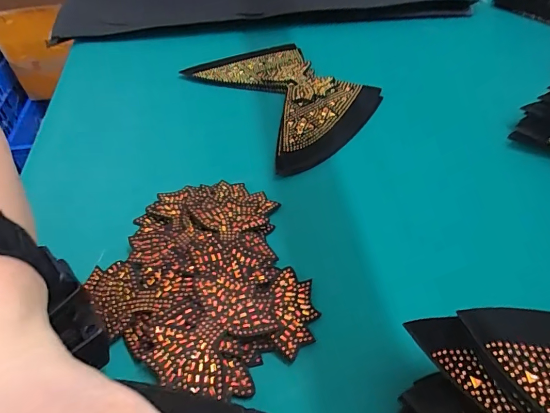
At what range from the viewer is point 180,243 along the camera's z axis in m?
0.297

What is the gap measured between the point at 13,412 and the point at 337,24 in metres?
0.560

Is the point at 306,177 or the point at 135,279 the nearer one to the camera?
the point at 135,279

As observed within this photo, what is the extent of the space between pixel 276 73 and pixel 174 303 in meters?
0.302

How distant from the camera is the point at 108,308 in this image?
26.8cm

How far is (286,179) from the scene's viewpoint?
1.183 ft

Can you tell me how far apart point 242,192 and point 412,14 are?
39.6 centimetres

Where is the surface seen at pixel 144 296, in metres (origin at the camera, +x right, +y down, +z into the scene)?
(-0.088, 0.061, 0.272)

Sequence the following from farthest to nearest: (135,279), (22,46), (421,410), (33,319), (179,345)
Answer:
1. (22,46)
2. (135,279)
3. (179,345)
4. (421,410)
5. (33,319)

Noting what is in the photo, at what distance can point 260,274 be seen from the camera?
0.281 meters

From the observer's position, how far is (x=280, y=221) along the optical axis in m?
0.375

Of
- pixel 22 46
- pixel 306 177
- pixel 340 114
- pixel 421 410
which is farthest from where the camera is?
pixel 22 46

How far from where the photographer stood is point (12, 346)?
0.148m

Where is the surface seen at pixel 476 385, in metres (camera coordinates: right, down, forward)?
(0.093, 0.083, 0.186)

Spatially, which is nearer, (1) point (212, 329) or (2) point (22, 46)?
(1) point (212, 329)

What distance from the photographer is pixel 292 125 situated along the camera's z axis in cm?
40.1

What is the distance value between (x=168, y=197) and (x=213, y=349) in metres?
0.141

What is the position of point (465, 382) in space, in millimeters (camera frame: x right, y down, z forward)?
(89, 82, 187)

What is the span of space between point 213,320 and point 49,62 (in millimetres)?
1411

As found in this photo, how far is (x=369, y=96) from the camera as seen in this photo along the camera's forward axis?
0.434 meters

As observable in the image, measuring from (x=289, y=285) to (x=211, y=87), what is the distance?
285 millimetres

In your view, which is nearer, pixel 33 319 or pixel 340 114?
pixel 33 319

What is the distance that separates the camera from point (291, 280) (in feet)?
0.918
